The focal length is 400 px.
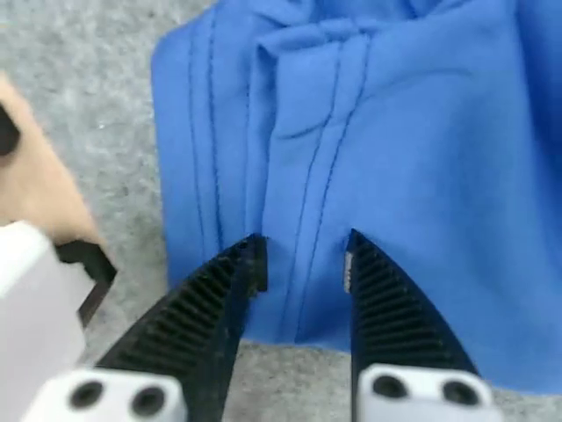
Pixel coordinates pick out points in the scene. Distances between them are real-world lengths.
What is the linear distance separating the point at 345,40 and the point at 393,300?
64mm

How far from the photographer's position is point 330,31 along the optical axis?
0.097 metres

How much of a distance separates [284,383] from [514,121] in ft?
0.414

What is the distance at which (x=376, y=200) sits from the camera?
0.387ft

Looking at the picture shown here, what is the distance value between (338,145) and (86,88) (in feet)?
0.227

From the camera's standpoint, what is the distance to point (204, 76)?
0.335 feet

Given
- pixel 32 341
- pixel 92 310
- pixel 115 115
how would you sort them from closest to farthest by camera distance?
pixel 32 341, pixel 115 115, pixel 92 310

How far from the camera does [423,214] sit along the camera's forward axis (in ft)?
0.389

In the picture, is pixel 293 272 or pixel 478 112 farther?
pixel 293 272

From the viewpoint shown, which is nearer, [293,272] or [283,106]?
[283,106]

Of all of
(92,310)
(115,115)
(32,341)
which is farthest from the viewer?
(92,310)

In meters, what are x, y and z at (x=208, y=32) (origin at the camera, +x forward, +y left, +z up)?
(0.097, 0.016, 0.042)

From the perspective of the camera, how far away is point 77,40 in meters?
0.100

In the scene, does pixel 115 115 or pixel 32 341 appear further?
pixel 115 115

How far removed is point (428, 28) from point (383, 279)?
0.204 feet

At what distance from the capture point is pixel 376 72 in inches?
3.96

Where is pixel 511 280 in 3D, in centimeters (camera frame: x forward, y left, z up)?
(11.5, -6.8, -2.2)

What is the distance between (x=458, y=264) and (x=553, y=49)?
62mm

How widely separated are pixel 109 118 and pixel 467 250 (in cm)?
10.9

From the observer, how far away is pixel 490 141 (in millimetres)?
106

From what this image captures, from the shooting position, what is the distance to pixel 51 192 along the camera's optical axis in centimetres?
12.6

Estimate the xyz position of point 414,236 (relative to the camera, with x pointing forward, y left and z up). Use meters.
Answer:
(0.121, -0.042, -0.010)

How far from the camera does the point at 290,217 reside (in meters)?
0.119
